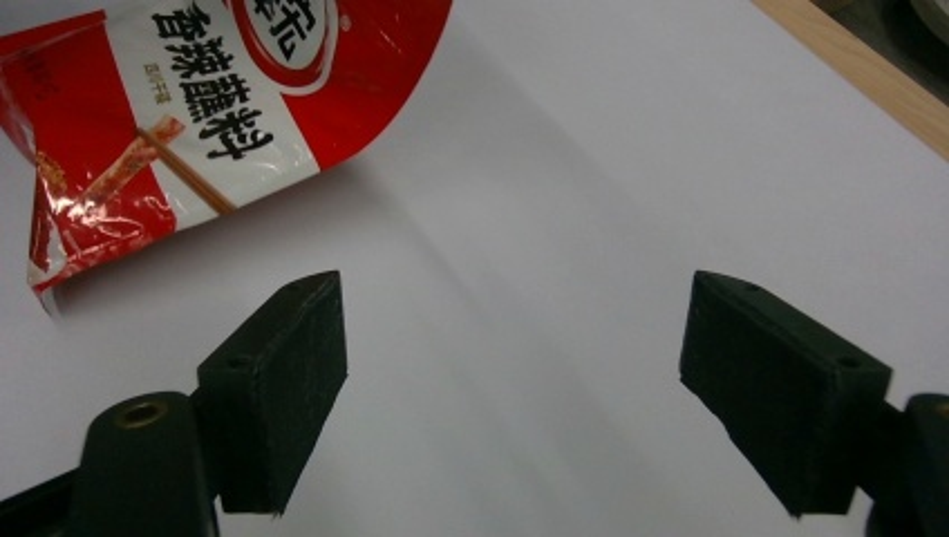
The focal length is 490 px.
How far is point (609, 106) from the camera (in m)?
0.28
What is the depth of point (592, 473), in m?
0.19
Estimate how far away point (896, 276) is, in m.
0.25
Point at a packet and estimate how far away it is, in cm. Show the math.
Location: (182, 104)
Edge pixels: (37, 168), (426, 63)
Apparent size = √((426 − 37)² + (168 − 63)²) = 403 px
Real size ≈ 15.6 cm
Depth = focal length × real size ÷ apparent size = 490 × 15.6 ÷ 403 = 19.0 cm
